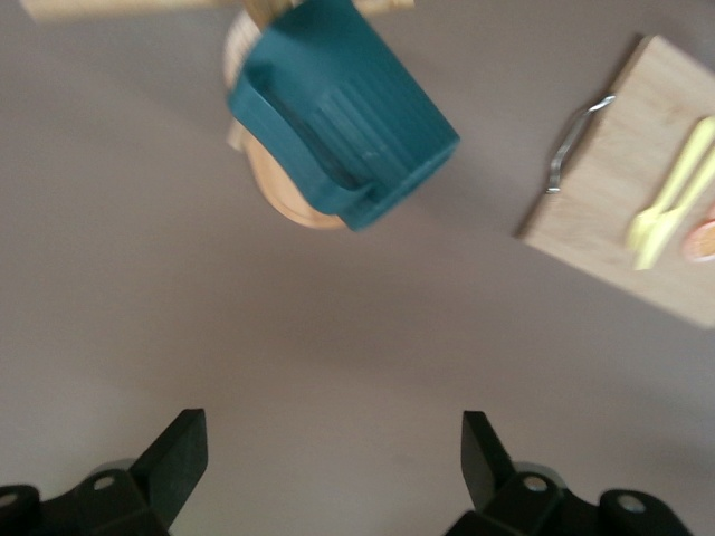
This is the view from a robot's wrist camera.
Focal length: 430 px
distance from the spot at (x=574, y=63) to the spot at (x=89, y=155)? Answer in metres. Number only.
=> 0.500
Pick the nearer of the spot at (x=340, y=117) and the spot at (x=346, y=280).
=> spot at (x=340, y=117)
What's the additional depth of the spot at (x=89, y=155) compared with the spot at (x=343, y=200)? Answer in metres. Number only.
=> 0.222
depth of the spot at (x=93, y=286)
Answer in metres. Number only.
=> 0.472
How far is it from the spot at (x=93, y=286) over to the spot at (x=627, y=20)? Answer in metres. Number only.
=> 0.628
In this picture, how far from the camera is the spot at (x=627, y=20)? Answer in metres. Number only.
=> 0.437
